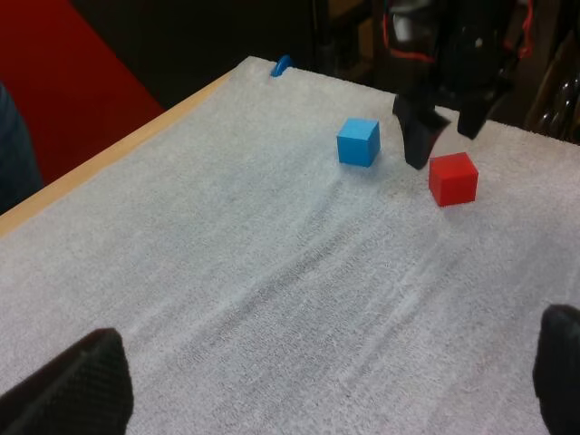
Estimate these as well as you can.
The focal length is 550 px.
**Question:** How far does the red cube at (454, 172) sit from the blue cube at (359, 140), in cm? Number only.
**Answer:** 11.2

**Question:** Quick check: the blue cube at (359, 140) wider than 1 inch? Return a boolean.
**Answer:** True

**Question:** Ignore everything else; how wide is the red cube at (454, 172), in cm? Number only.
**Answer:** 5.0

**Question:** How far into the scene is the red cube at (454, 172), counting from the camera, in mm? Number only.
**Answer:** 552

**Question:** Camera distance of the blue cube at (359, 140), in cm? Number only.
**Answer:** 60.8

